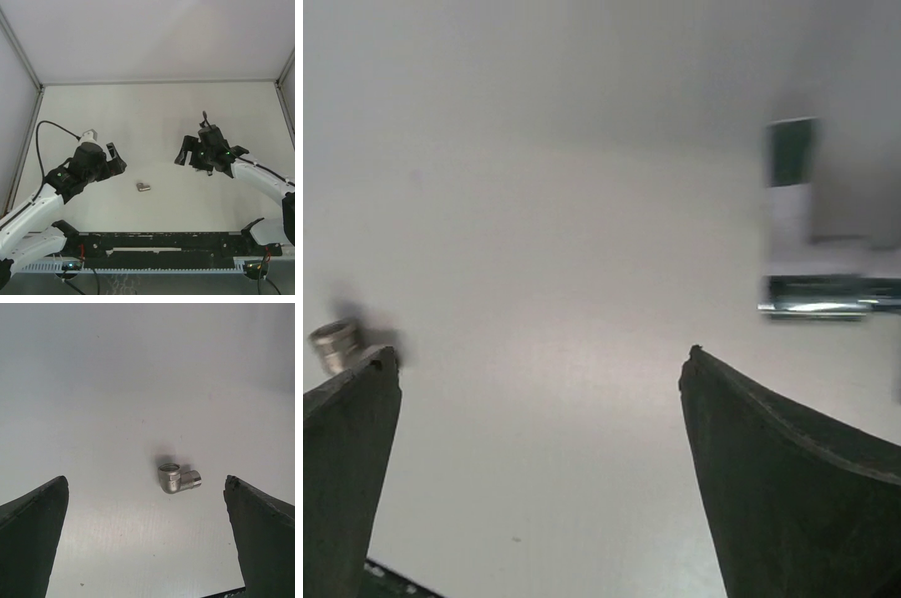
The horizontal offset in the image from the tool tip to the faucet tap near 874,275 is 10 cm right.
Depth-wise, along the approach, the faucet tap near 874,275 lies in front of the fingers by 3 cm.
